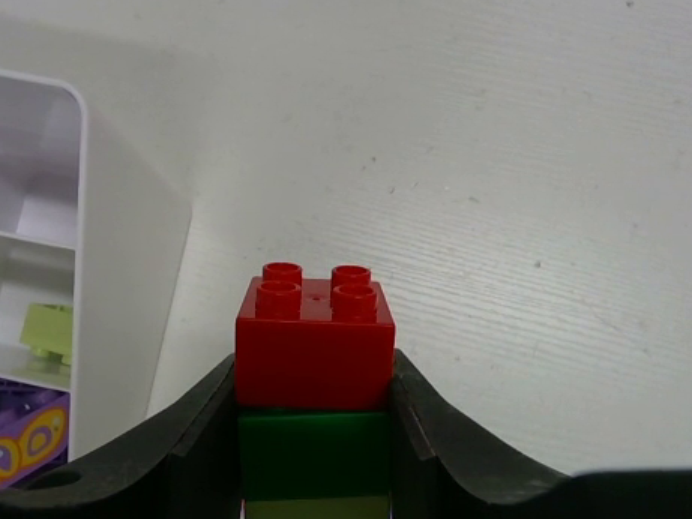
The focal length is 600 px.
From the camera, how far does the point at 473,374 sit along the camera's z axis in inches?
11.84

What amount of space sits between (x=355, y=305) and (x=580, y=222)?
0.741 feet

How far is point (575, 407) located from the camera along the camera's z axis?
297 millimetres

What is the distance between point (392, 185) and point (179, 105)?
124 millimetres

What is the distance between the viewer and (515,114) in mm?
321

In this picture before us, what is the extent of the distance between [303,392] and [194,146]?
230 millimetres

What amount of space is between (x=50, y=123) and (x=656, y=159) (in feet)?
0.95

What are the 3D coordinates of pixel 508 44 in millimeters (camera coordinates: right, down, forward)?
(88, -117, 327)

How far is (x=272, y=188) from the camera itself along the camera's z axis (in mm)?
317

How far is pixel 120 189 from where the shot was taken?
220mm

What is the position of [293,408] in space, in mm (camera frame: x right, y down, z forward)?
(-11, 31, 123)

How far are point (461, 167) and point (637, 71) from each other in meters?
0.11

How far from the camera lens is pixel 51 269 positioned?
1.015ft

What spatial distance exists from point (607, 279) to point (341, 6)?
0.20 metres

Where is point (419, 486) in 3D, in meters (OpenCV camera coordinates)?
(0.010, 0.030, 0.077)

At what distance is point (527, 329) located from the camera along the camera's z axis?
30.4 cm

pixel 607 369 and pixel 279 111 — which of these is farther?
pixel 279 111

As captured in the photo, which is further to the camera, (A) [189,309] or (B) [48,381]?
(A) [189,309]

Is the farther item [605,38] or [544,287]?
[605,38]

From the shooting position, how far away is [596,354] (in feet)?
0.99

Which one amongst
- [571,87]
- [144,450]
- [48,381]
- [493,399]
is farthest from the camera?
[571,87]

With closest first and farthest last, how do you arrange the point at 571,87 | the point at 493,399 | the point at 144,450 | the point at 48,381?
the point at 144,450 → the point at 48,381 → the point at 493,399 → the point at 571,87

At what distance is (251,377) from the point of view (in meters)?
0.12
